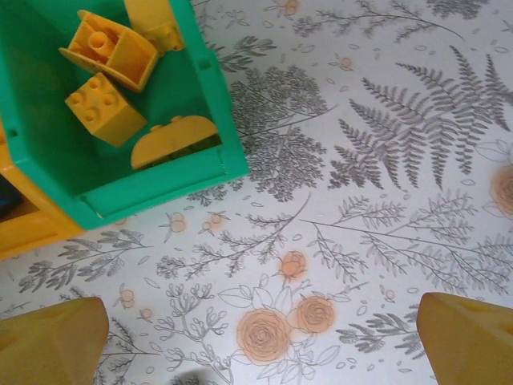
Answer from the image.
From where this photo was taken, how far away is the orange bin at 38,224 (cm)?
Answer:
20.4 cm
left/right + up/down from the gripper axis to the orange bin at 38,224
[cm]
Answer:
left: 14.6 cm and down: 3.4 cm
